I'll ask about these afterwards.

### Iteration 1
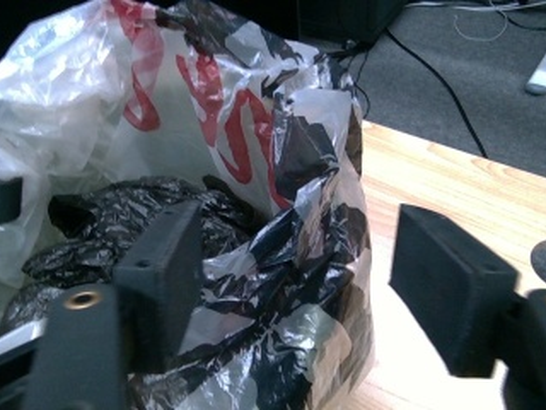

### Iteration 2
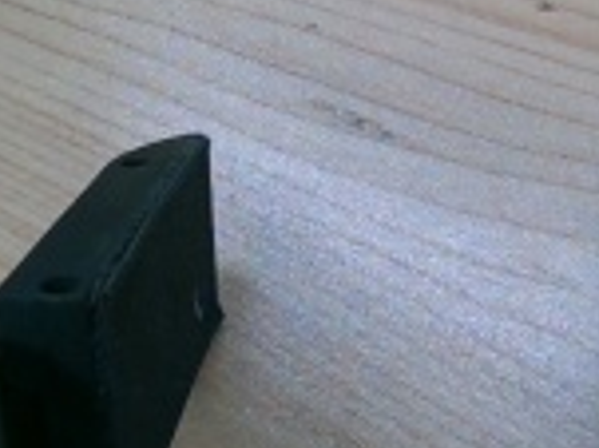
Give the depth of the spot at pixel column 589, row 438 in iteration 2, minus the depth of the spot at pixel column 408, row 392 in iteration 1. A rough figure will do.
-0.17 m.
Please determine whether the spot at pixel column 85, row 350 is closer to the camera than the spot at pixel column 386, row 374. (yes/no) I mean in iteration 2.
Yes.
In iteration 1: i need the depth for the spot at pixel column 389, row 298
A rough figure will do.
0.31 m.
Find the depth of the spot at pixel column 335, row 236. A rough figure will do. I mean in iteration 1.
0.15 m.
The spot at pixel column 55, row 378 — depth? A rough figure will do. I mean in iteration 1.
0.05 m.
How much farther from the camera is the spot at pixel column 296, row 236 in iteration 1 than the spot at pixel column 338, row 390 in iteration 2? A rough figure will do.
0.03 m.
